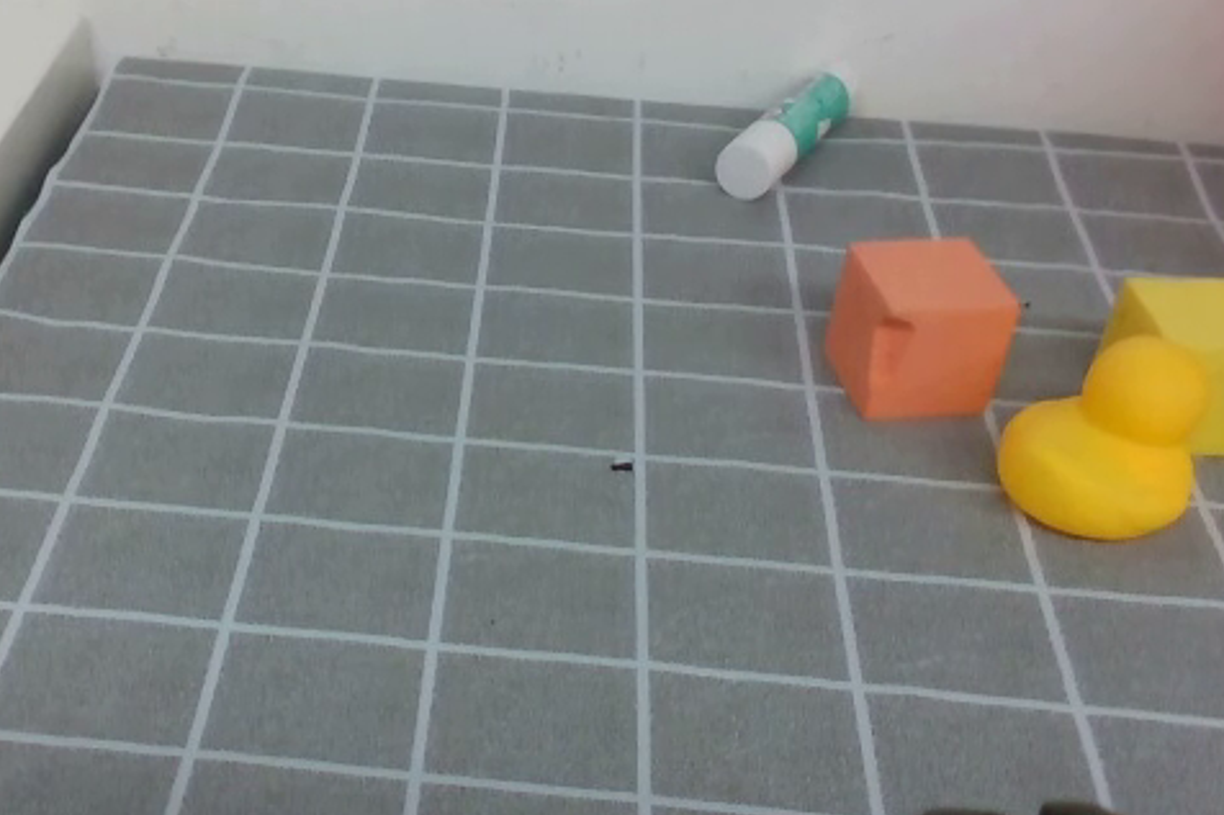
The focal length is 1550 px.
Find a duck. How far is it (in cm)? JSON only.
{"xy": [1096, 464], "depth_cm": 39.3}
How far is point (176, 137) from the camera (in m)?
0.562
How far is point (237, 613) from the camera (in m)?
0.376
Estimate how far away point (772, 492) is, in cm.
41.5
